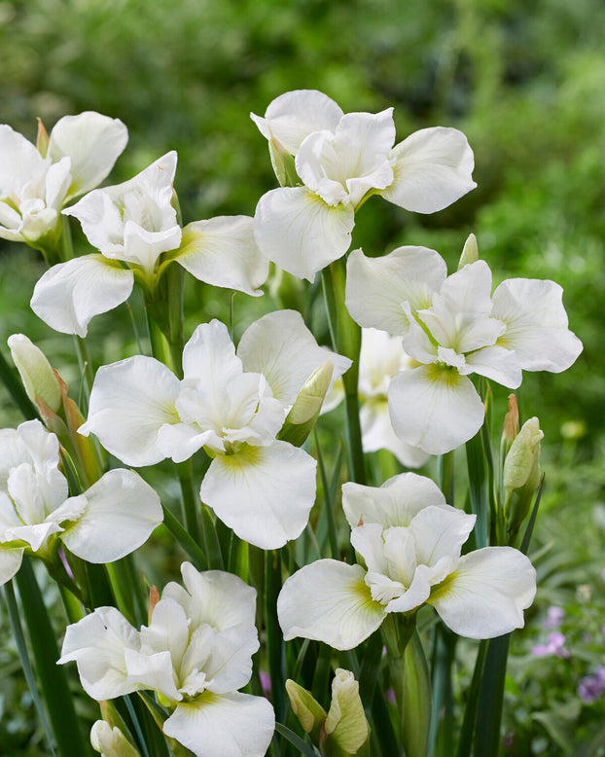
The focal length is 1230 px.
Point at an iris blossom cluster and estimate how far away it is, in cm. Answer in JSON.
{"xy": [406, 570], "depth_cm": 42.0}
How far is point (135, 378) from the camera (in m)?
0.42
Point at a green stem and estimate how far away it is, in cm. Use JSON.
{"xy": [349, 349], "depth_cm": 45.9}
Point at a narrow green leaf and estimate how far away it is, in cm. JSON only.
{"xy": [273, 631], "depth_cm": 46.9}
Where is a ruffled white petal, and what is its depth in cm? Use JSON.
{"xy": [263, 492], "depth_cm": 39.7}
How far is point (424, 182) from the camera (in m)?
0.43
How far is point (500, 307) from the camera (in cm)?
43.8
